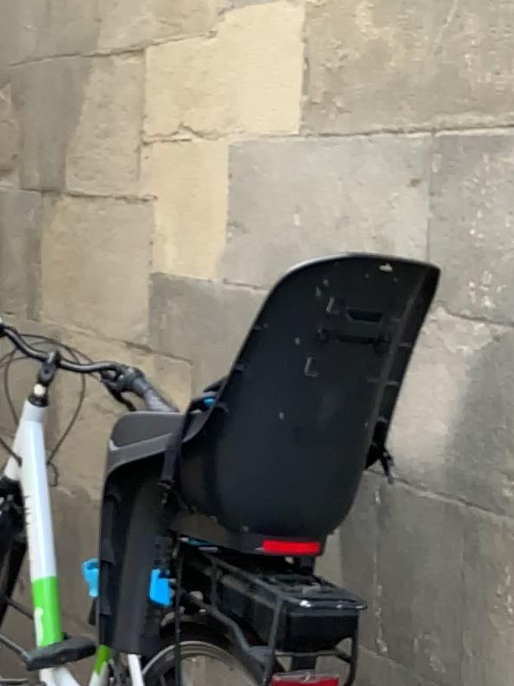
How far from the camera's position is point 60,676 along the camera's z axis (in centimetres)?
280

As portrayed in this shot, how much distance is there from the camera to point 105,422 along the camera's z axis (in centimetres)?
337

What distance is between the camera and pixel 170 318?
3074 mm

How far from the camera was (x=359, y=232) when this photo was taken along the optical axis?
2.45m

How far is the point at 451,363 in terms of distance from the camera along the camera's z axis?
2272 mm

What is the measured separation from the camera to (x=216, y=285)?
2.89 m

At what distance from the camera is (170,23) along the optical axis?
3036mm

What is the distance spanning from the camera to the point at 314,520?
86.7 inches

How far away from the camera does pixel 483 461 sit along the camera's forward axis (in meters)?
2.22
